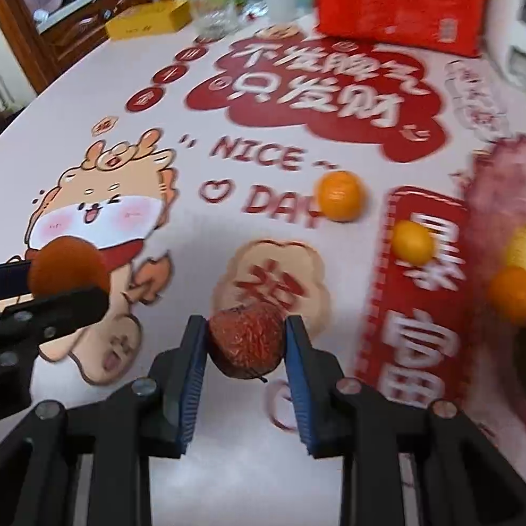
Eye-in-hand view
Operator: Suppose the orange at (339, 192) is pushed on its right side, camera view. Does it slide toward the wrinkled dark-red fruit at (247, 335)? Answer in JSON.
Robot: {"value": "yes"}
Operator: A crop window is centered on the wrinkled dark-red fruit at (247, 335). To re-center it on the orange at (339, 192), which way should it slide, left or right? Answer in JSON.
Robot: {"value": "right"}
